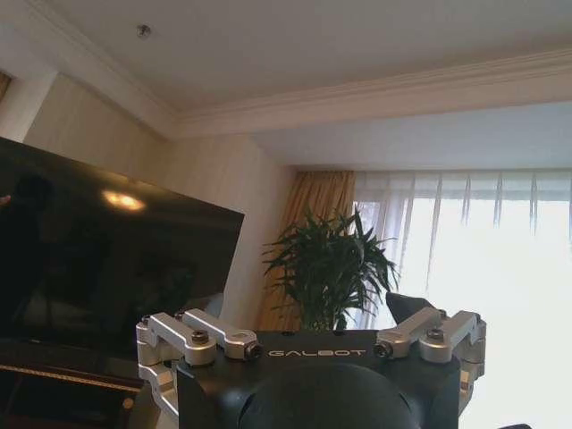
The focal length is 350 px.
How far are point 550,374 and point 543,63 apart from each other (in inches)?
61.66

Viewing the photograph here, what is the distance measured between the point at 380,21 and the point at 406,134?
65.5 cm

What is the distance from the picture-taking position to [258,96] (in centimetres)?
237.5

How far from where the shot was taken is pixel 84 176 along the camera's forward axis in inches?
73.23

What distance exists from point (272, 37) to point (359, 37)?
45.3cm

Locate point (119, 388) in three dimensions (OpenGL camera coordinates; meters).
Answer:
(-0.772, -0.785, -1.600)

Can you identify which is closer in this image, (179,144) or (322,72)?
(322,72)

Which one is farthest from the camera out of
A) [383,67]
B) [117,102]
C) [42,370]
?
[117,102]

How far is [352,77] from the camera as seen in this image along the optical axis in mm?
1984

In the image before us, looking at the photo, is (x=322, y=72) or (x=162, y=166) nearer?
(x=322, y=72)

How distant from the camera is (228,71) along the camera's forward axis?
85.70 inches

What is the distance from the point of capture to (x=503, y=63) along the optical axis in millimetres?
1619

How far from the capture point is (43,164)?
180.8cm

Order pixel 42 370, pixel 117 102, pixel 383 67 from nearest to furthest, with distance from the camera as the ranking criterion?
pixel 42 370 → pixel 383 67 → pixel 117 102

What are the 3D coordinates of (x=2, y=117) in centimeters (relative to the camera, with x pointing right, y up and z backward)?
(-189.9, 66.7, -232.4)

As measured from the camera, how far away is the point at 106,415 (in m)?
1.576

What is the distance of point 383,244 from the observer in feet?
8.382

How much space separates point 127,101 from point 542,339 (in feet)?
9.809

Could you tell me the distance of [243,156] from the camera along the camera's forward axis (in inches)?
95.72

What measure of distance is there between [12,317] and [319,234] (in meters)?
1.529

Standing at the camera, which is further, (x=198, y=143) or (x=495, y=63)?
(x=198, y=143)

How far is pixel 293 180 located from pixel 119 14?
164.3 cm

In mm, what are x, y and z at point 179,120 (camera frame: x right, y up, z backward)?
(-865, 781, -2806)
